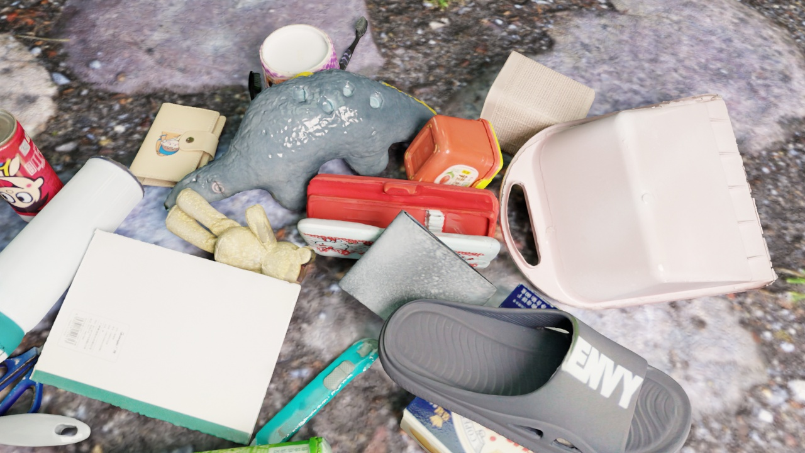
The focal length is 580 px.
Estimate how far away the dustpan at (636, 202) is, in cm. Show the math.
Endpoints: (502, 237), (749, 187)
Real size ≈ 27.3 cm
Apparent size = sqrt((749 - 502)^2 + (237 - 187)^2) = 252 px
Distance = focal length * real size / apparent size = 580 * 27.3 / 252 = 62.8 cm
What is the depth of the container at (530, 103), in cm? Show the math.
Endpoints: (497, 74), (585, 117)
Real size ≈ 11.7 cm
Apparent size = sqrt((585 - 497)^2 + (117 - 74)^2) = 98 px
Distance = focal length * real size / apparent size = 580 * 11.7 / 98 = 69.2 cm
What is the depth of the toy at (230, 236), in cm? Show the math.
Endpoints: (167, 214), (313, 255)
Real size ≈ 15.4 cm
Apparent size = sqrt((313 - 167)^2 + (255 - 214)^2) = 152 px
Distance = focal length * real size / apparent size = 580 * 15.4 / 152 = 58.8 cm
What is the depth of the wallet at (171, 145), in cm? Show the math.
Endpoints: (200, 107), (159, 186)
Real size ≈ 10.5 cm
Apparent size = sqrt((200 - 159)^2 + (186 - 107)^2) = 89 px
Distance = focal length * real size / apparent size = 580 * 10.5 / 89 = 68.4 cm
